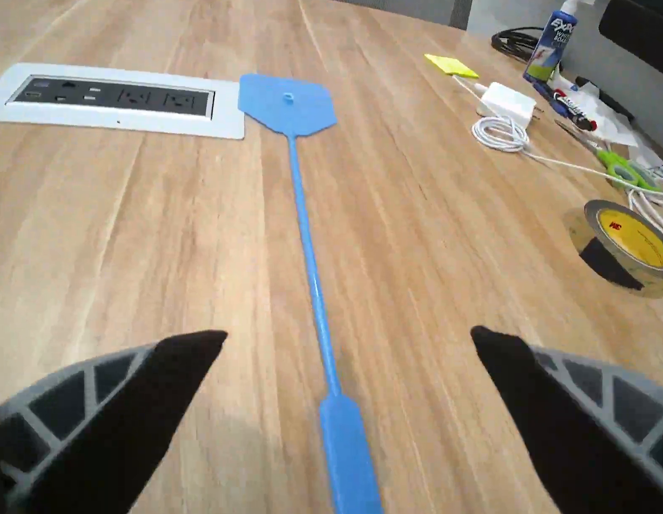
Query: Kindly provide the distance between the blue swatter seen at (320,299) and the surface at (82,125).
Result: ~25.6 centimetres.
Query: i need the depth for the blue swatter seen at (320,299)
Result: ~25.6 centimetres.
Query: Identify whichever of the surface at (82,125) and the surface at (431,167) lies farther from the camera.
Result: The surface at (431,167).
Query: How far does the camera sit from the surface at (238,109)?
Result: ~40.1 centimetres.
